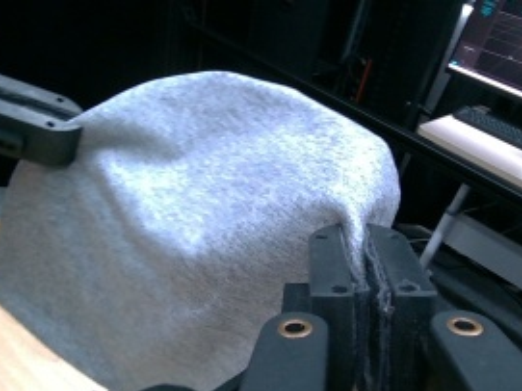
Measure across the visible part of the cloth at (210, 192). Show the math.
Real span ~ 17.1 cm
Edge pixels: (46, 343), (312, 100)
Span in pixels = sqrt((312 - 46)**2 + (343 - 100)**2) = 360 px
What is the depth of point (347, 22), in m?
1.820
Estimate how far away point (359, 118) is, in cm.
105.0
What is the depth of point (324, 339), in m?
0.066
